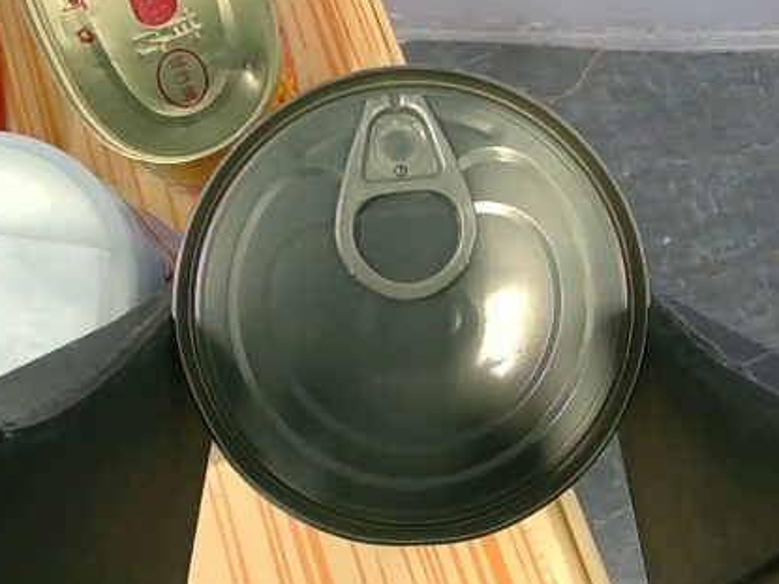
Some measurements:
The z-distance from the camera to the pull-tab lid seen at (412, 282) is 4.6 in.
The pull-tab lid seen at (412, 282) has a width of 2.9 in.
